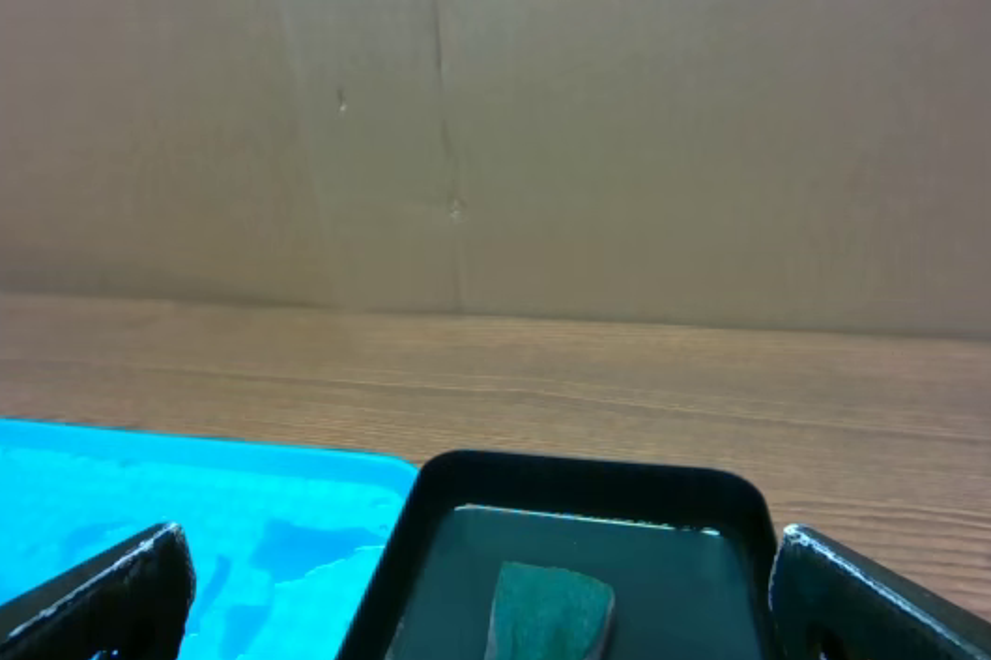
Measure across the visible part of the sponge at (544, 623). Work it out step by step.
True size ~ 5.1 cm
Endpoints: (492, 615), (606, 634)
Apparent size = sqrt((606 - 492)**2 + (634 - 615)**2) = 116 px
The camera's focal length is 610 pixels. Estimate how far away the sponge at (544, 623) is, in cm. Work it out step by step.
Distance from the camera = focal length * true size / apparent size = 610 * 5.1 / 116 = 26.8 cm
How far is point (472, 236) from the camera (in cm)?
61.5
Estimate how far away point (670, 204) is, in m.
0.558
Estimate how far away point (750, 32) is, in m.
0.477
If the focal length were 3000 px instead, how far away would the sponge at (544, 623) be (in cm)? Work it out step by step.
Distance from the camera = focal length * true size / apparent size = 3000 * 5.1 / 116 = 131.9 cm
